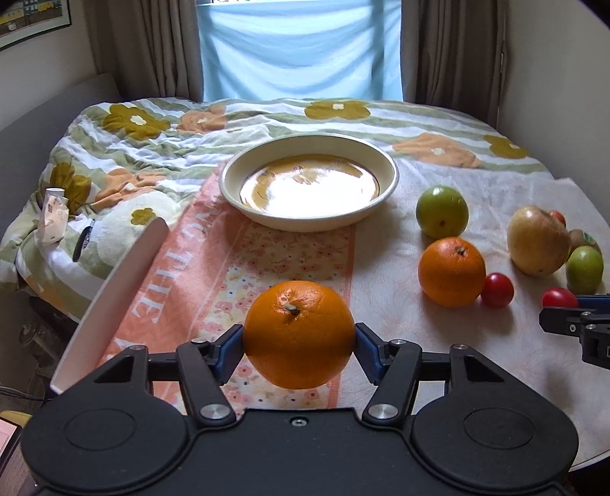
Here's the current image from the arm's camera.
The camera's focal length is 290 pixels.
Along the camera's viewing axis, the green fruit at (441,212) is 9.2 inches out.
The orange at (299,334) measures 2.1 inches across.
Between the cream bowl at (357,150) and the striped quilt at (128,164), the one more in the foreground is the cream bowl.
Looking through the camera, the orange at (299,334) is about 4.7 inches away.
